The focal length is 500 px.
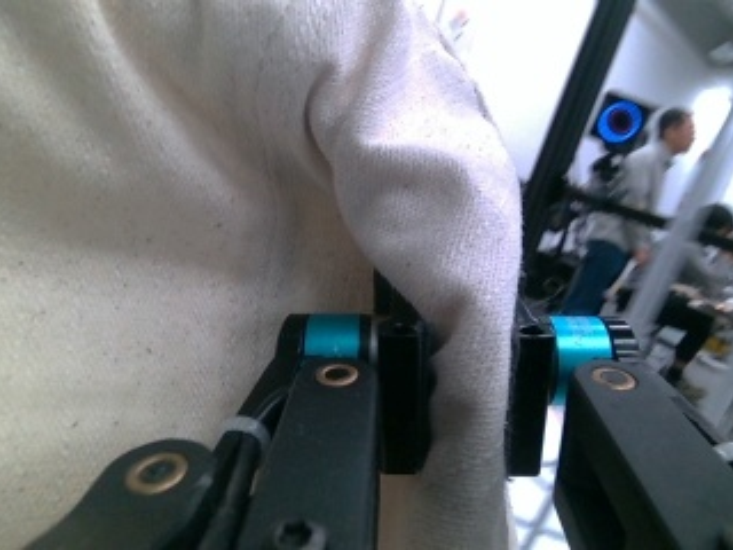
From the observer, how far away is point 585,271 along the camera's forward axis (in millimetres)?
3273

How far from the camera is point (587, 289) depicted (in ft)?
10.799

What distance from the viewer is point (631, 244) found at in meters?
3.019

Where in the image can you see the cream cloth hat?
(140, 207)

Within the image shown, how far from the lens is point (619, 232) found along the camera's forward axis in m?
3.087

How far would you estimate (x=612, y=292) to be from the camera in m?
3.162

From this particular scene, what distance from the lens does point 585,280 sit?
129.42 inches
